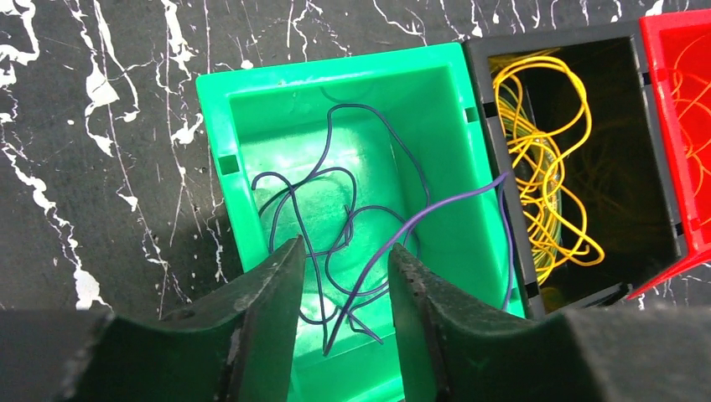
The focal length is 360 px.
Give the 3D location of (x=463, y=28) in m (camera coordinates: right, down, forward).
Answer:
(0.083, -0.129, 0.262)

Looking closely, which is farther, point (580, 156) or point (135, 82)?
point (580, 156)

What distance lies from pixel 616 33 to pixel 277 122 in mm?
194

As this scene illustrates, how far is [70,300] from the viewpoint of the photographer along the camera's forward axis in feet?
0.615

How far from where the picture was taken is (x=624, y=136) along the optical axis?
220mm

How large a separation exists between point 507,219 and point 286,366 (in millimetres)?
121

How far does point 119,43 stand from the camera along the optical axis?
0.198 m

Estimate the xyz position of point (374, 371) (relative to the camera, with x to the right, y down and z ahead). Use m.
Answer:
(0.014, 0.092, 0.199)

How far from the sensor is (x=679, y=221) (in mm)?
210

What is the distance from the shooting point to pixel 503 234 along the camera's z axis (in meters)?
0.172

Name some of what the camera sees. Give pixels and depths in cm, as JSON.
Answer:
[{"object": "black bin", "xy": [554, 42], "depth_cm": 18.5}, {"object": "green bin", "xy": [335, 70], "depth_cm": 15.0}, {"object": "red bin", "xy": [671, 26], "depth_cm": 20.9}]

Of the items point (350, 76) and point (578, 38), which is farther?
point (578, 38)

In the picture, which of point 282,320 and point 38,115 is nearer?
point 282,320

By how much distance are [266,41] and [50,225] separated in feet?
0.513

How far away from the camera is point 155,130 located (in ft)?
0.662

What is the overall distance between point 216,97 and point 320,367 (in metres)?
0.162

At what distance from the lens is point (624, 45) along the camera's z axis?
0.673ft

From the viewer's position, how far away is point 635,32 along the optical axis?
20.3 cm
